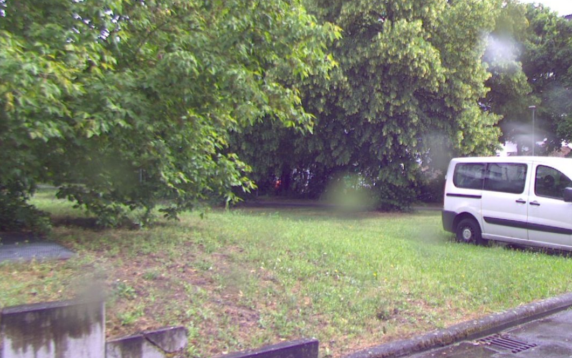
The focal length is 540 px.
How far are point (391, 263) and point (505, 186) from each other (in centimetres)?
446

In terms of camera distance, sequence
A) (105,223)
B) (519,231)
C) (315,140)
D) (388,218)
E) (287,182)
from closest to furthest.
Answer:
(105,223) → (519,231) → (388,218) → (315,140) → (287,182)

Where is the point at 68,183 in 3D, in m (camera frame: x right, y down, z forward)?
(-2.32, 0.05, 6.21)

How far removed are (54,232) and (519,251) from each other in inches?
283

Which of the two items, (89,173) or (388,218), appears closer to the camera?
(89,173)

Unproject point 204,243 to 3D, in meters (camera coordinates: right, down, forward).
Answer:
(-0.93, 0.73, 6.47)

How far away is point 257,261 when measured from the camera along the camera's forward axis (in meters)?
6.08

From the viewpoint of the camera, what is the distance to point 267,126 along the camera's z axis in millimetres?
22109

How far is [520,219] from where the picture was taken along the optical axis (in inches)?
383

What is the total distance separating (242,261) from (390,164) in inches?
534

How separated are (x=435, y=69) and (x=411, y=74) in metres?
1.59

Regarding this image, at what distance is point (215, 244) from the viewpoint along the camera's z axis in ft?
21.1

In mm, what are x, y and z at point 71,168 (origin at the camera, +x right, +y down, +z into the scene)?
(-2327, -113, 6315)

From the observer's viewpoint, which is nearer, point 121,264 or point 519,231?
point 121,264

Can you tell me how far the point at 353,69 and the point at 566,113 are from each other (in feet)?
39.0

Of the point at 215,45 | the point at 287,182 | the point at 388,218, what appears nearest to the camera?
the point at 215,45

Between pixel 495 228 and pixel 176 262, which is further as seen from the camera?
pixel 495 228

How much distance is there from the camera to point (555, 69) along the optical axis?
25.3 m

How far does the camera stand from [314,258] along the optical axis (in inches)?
263

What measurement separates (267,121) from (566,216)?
1463cm

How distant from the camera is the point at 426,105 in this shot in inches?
725

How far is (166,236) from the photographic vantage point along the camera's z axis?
677 cm

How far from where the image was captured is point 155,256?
212 inches
